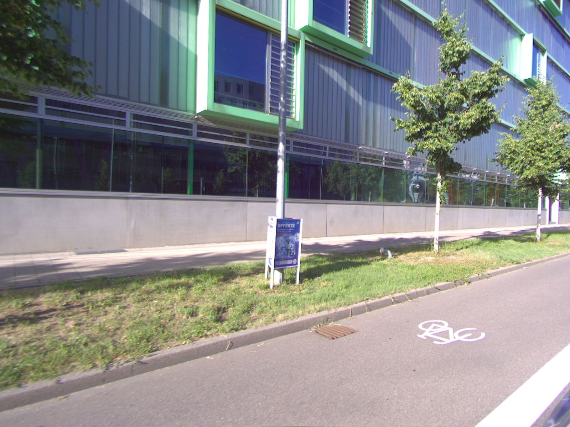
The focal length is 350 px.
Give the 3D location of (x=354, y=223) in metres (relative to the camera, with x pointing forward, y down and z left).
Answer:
(15.31, 0.45, -3.06)

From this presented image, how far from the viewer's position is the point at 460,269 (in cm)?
800

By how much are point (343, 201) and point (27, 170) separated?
10573mm

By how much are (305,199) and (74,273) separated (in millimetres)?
8471

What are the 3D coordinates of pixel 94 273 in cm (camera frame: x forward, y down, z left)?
(650, 104, 339)

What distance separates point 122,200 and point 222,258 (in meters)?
3.37

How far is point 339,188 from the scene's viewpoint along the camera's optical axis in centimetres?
7937

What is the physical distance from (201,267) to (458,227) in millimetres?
18231

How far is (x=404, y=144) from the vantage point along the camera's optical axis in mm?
17430

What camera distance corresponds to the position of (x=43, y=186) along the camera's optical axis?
8.65 m

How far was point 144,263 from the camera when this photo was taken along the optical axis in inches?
297

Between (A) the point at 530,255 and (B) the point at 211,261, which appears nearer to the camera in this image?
(B) the point at 211,261

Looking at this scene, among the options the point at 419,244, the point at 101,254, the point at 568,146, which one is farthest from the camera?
the point at 568,146

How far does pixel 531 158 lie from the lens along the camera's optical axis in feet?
51.0

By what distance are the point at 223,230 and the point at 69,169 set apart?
4.49m

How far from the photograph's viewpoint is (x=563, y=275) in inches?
313

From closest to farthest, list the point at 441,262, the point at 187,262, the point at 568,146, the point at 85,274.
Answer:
the point at 85,274 < the point at 187,262 < the point at 441,262 < the point at 568,146

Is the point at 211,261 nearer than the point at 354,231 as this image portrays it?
Yes

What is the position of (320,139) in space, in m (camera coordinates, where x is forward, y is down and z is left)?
(13.90, -2.81, -1.41)

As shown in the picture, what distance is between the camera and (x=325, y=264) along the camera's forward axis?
25.9 feet

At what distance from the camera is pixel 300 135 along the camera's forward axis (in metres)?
13.3

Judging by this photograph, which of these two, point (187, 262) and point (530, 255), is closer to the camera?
point (187, 262)

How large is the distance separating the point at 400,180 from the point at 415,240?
11411 mm
